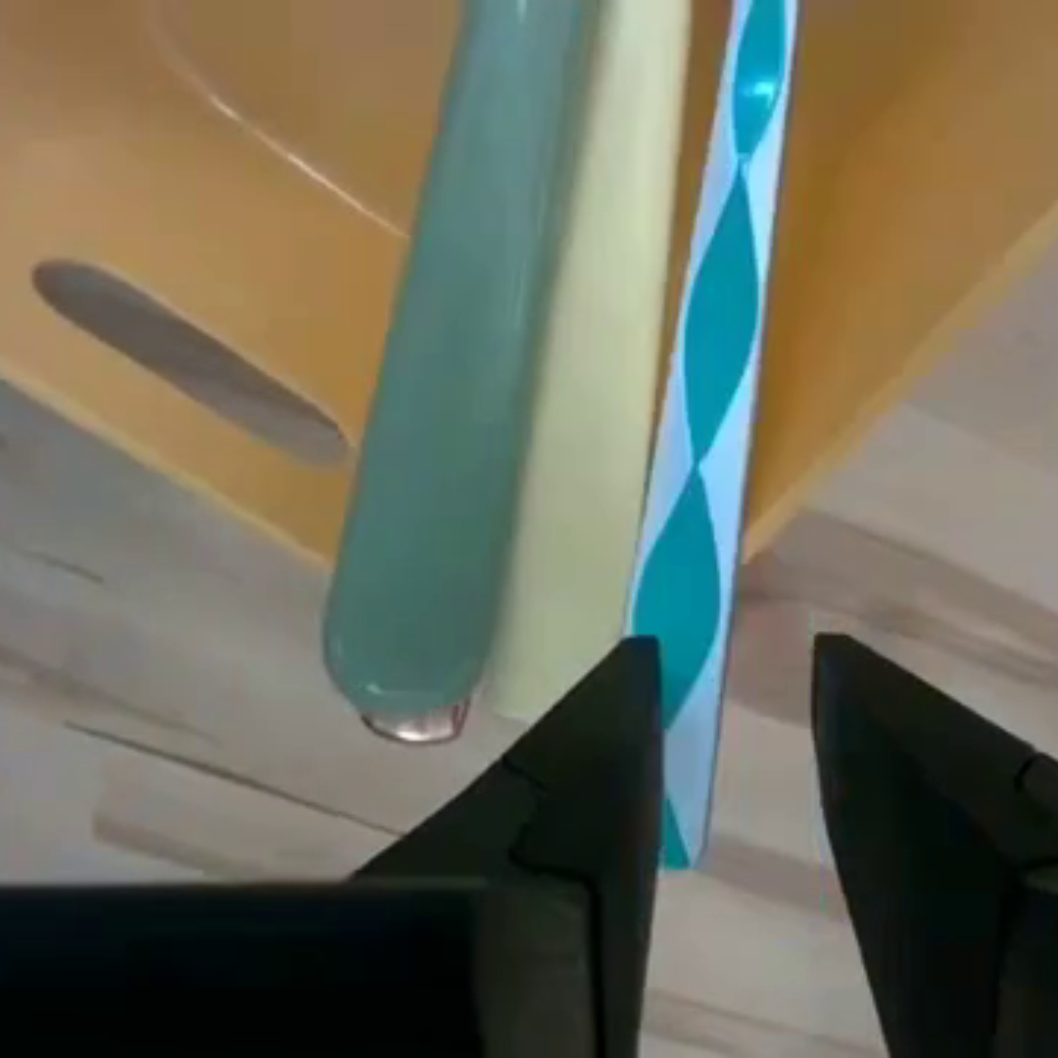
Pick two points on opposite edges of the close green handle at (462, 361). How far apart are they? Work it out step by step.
True span ≈ 1.6 cm
Opposite edges: (388, 347), (532, 375)
Span in pixels = √((532 - 388)² + (375 - 347)²) = 147 px
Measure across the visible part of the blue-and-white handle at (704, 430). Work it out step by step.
True span ≈ 1.1 cm
Opposite edges: (659, 426), (750, 436)
Span in pixels = √((750 - 659)² + (436 - 426)²) = 92 px
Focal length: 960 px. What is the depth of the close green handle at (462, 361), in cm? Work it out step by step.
Distance = focal length · true span / span in pixels = 960 · 1.6 / 147 = 10.4 cm
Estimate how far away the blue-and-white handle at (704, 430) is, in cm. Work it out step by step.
Distance = focal length · true span / span in pixels = 960 · 1.1 / 92 = 11.5 cm
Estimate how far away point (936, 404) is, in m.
0.197
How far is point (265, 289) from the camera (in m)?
0.150
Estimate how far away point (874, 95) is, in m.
0.162
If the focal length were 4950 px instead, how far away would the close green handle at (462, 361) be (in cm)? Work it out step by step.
Distance = focal length · true span / span in pixels = 4950 · 1.6 / 147 = 53.9 cm
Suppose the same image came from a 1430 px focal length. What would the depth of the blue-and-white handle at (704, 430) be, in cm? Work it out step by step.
Distance = focal length · true span / span in pixels = 1430 · 1.1 / 92 = 17.1 cm
